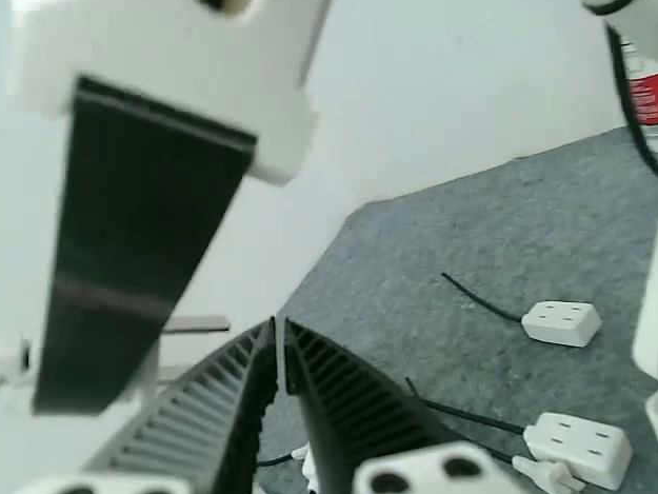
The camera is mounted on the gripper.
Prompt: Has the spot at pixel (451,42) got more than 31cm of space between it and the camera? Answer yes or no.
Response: Yes.

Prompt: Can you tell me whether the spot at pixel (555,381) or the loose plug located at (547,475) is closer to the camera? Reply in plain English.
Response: Comparing the spot at pixel (555,381) with the loose plug located at (547,475), the nearer to the camera is the loose plug located at (547,475).

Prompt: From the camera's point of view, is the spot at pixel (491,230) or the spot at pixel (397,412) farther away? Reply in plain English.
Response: As for the spot at pixel (397,412) and the spot at pixel (491,230), the farther away is the spot at pixel (491,230).

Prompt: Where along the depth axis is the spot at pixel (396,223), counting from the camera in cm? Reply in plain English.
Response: The depth of the spot at pixel (396,223) is 73cm.

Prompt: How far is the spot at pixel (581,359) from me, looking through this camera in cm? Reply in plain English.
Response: Looking through the camera, the spot at pixel (581,359) is about 35cm away.

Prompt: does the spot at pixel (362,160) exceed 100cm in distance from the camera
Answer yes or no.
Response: No.

